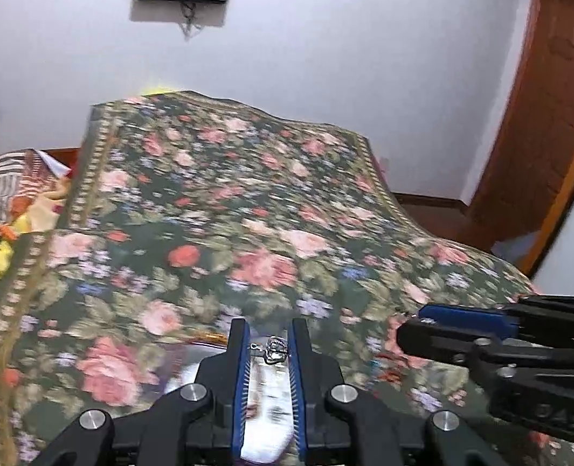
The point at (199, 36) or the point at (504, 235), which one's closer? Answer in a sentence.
Between the point at (199, 36) and the point at (504, 235), the nearer to the camera turns out to be the point at (199, 36).
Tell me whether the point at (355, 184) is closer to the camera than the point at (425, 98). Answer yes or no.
yes
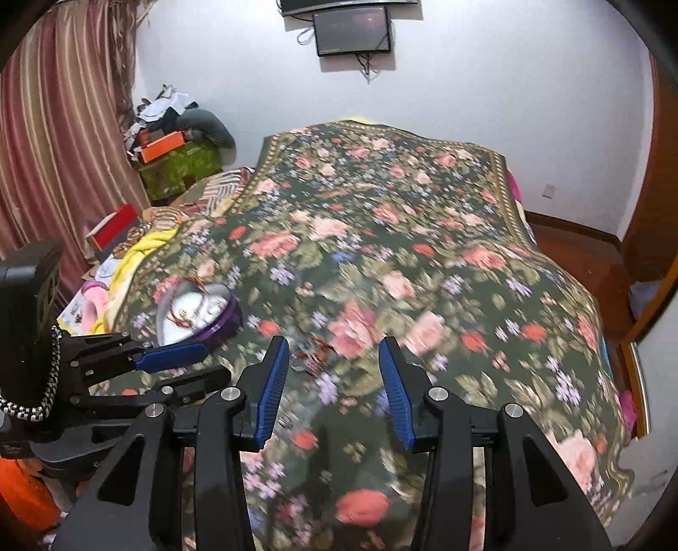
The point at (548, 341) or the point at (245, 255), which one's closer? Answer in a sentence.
Between the point at (548, 341) and the point at (245, 255), the nearer to the camera turns out to be the point at (548, 341).
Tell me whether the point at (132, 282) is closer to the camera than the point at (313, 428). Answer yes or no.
no
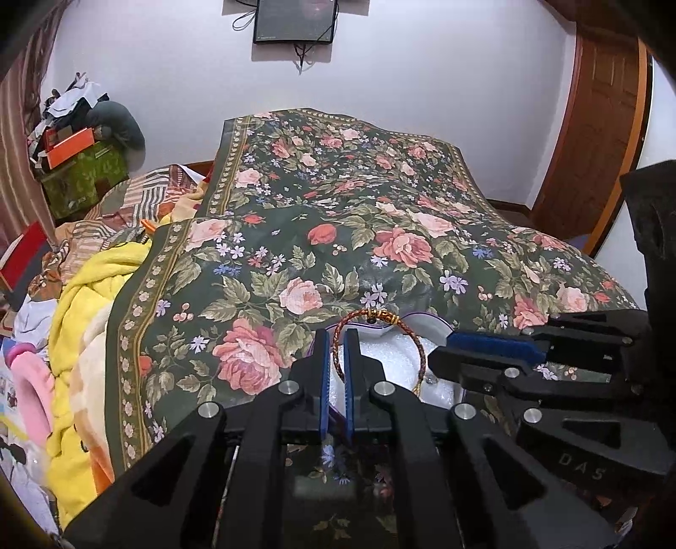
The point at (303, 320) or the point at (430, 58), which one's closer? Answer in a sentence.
Between the point at (303, 320) and the point at (430, 58), the nearer to the camera turns out to be the point at (303, 320).
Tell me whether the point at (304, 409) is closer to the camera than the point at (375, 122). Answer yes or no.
yes
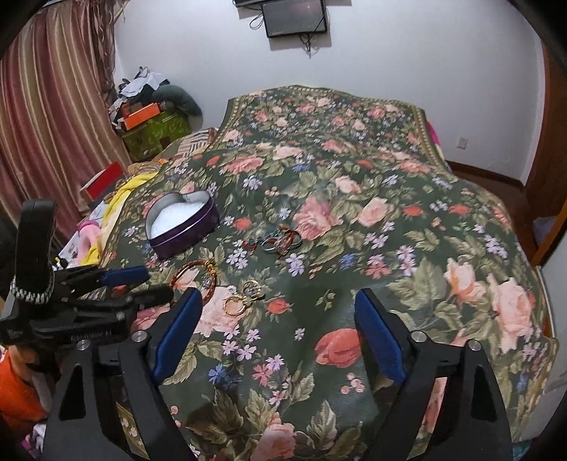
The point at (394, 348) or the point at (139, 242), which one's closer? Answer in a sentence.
Between the point at (394, 348) and the point at (139, 242), the nearer to the camera turns out to be the point at (394, 348).
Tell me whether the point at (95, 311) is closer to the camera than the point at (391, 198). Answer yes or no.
yes
